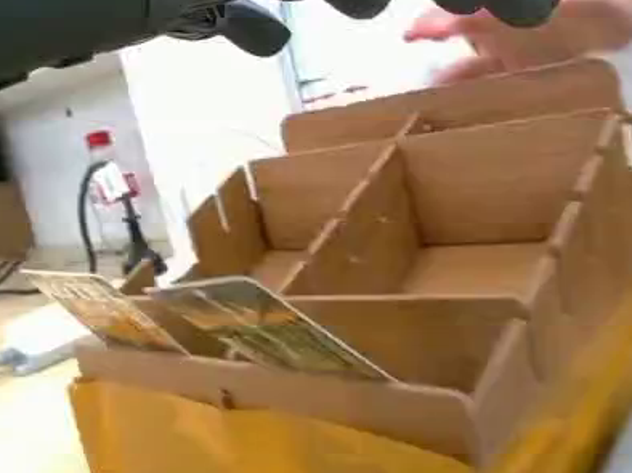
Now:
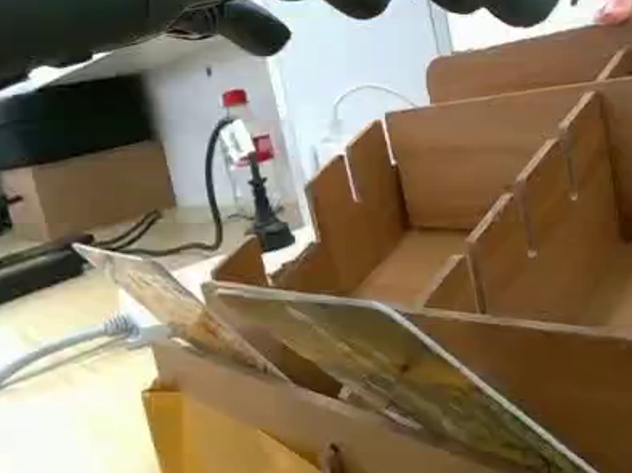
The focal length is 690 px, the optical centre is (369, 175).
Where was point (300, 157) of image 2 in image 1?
[166, 197]
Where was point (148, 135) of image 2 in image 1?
[3, 178]
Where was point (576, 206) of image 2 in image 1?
[384, 225]
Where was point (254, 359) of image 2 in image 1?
[164, 342]
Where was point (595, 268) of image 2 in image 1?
[400, 268]
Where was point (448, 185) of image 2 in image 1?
[297, 214]
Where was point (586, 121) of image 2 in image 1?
[390, 166]
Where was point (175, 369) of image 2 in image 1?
[97, 363]
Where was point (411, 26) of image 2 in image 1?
[265, 74]
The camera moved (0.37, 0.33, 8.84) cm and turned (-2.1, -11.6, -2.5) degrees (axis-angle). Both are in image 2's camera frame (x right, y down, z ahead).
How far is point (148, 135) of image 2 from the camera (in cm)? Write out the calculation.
Match in image 1: (3, 178)
Lens distortion: small
Without the rotation = (3, 178) rotated by (2.1, 11.6, 2.5) degrees = (167, 142)
Parallax in x = 167 - 148 = 19 px
Pixels from centre = 167 - 369 = -202 px
Depth = (focal length * move right - pixels from centre * move ahead) / parallax = (690 * 0.37 - (-202) * 8.84) / 19 = (255.3 - (-1785.68)) / 19 = 2040.98 / 19 = 107.4 cm
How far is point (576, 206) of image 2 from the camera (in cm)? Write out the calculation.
Match in image 1: (384, 225)
Lens distortion: small
Without the rotation = (384, 225) rotated by (2.1, 11.6, 2.5) degrees = (524, 204)
Parallax in x = 524 - 576 = -52 px
Pixels from centre = 524 - 369 = 155 px
Depth = (focal length * move right - pixels from centre * move ahead) / parallax = (690 * 0.37 - 155 * 8.84) / (-52) = (255.3 - 1370.2) / (-52) = -1114.9 / (-52) = 21.4 cm
